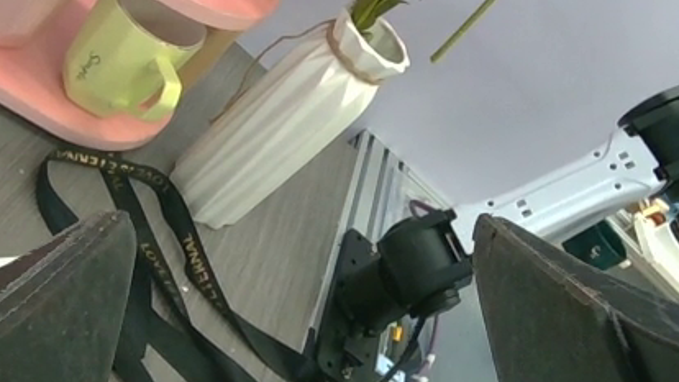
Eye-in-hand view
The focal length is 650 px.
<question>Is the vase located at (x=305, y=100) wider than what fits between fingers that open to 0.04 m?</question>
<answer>Yes</answer>
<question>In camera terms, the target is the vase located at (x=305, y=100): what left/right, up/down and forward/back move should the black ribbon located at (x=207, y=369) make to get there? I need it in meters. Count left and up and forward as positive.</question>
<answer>[-0.077, 0.210, -0.001]</answer>
